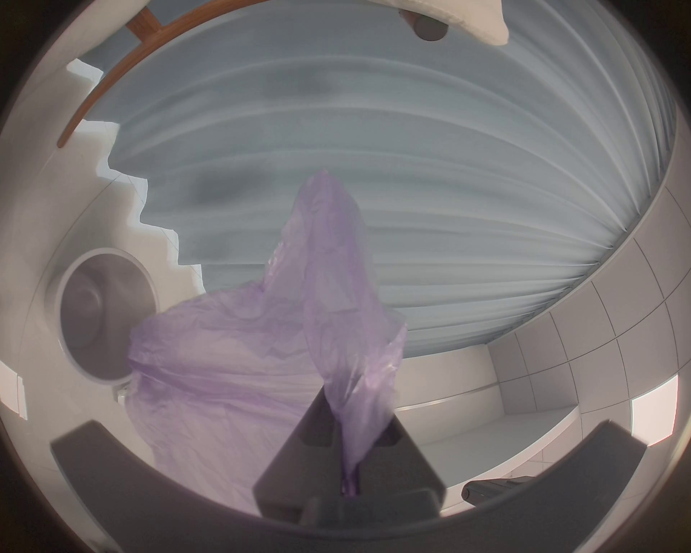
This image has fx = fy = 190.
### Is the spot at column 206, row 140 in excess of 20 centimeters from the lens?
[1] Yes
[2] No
1

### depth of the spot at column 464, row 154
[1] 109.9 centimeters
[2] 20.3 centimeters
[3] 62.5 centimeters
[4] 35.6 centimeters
4

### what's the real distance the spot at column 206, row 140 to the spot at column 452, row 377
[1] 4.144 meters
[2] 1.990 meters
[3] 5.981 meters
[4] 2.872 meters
4

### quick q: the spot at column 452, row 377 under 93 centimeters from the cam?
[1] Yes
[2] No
2

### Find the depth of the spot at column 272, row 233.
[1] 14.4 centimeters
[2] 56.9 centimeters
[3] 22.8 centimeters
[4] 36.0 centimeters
2

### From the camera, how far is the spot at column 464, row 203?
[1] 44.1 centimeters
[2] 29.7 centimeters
1

